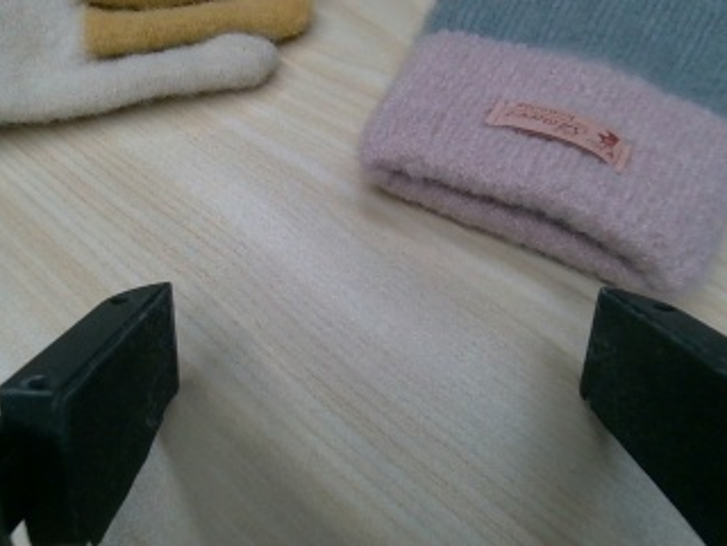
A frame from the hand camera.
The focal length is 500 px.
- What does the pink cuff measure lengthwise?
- Approximately 7.9 cm
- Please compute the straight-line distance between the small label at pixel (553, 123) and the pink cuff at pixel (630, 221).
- Approximately 2.8 cm
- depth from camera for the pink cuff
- Approximately 9.9 cm
